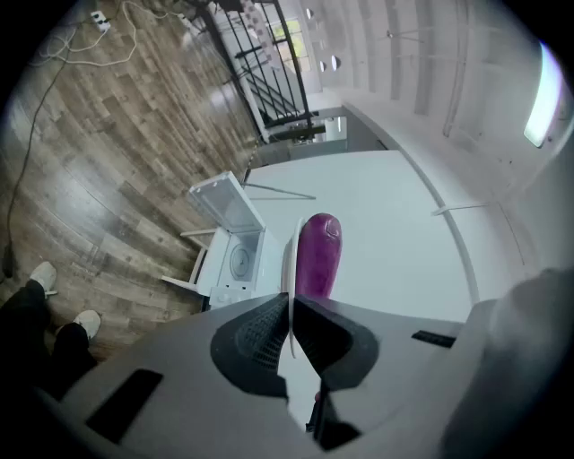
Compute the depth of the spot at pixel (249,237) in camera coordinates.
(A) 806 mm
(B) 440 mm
(A)
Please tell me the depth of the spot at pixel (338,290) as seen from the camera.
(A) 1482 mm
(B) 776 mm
(B)
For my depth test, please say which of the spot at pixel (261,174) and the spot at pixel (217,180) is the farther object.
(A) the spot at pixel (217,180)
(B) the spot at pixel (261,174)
(B)
